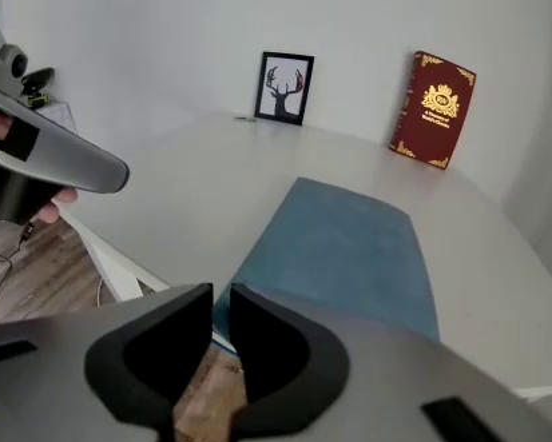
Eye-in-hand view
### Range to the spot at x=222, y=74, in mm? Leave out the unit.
530

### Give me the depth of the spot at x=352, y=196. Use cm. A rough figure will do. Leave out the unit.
25

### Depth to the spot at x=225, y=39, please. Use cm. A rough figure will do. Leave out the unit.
46

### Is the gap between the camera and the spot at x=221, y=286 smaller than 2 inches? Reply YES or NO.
NO

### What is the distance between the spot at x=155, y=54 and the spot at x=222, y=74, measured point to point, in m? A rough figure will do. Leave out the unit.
0.31

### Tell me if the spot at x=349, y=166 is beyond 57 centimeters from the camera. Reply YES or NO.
NO

